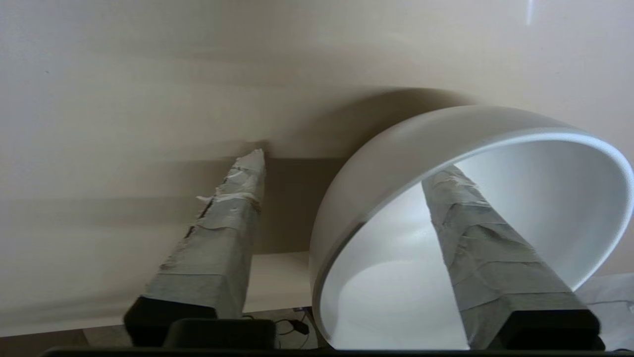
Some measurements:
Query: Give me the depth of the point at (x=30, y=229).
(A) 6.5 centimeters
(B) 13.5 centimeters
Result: (B) 13.5 centimeters
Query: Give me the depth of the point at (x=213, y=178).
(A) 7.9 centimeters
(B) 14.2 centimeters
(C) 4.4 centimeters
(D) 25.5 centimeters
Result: (B) 14.2 centimeters
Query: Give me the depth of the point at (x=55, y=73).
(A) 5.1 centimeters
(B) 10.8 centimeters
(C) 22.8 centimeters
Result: (B) 10.8 centimeters
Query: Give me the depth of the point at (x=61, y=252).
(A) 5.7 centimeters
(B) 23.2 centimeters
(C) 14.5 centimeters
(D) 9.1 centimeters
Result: (C) 14.5 centimeters
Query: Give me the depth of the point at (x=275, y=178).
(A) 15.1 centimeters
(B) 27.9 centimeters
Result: (A) 15.1 centimeters
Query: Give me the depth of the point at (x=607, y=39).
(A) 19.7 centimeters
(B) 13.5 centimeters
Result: (B) 13.5 centimeters
